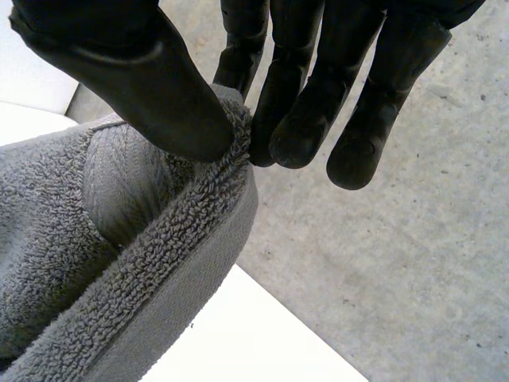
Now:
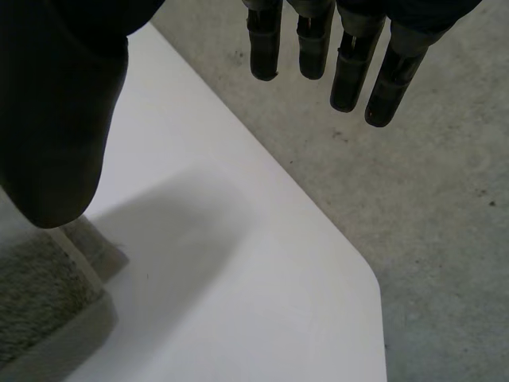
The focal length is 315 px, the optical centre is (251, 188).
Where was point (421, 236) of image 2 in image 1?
out of view
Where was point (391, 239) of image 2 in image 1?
out of view
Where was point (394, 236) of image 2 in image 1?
out of view
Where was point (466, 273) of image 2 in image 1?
out of view
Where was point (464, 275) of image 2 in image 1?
out of view
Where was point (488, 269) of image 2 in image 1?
out of view
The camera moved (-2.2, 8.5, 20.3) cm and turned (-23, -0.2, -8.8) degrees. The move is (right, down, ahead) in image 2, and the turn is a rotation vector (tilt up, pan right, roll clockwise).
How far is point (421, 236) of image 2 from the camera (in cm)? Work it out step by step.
Same point in image 1: out of view, so can't triangulate
Depth ≈ 56.3 cm
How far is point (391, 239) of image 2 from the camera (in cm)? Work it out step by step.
Same point in image 1: out of view, so can't triangulate
Depth ≈ 58.6 cm
